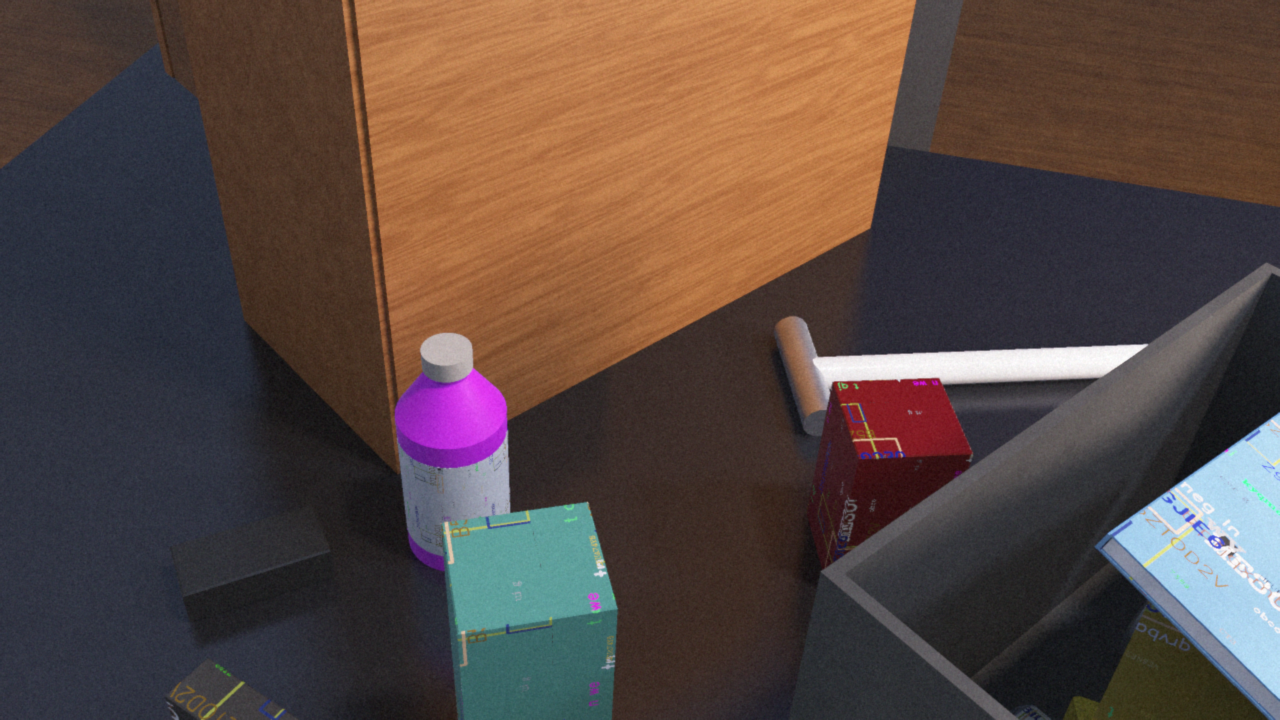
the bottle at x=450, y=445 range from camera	71.9 centimetres
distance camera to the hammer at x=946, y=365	93.9 centimetres
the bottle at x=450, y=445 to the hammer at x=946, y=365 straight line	41.4 centimetres
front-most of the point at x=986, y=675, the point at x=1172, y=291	The point at x=986, y=675
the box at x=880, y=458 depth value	71.5 centimetres
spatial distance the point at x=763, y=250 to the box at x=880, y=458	34.1 centimetres
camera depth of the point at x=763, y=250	101.9 centimetres
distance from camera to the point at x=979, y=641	71.2 centimetres
